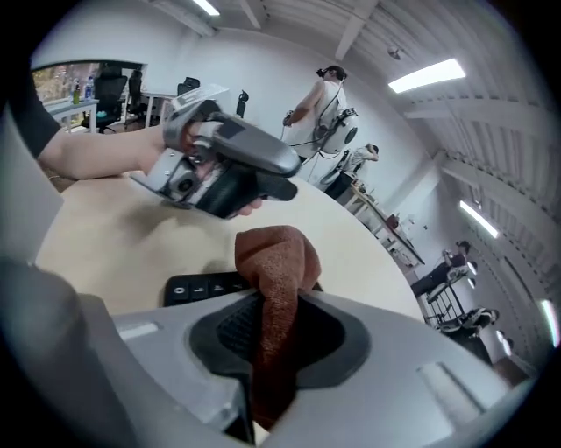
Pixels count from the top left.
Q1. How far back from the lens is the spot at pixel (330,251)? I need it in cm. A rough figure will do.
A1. 32

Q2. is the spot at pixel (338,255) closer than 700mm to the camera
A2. Yep

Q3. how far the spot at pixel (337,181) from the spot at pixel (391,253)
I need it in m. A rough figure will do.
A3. 3.00

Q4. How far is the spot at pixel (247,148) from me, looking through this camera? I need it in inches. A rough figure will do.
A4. 4

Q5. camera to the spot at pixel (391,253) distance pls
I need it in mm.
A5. 3367

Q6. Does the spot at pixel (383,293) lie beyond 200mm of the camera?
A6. Yep

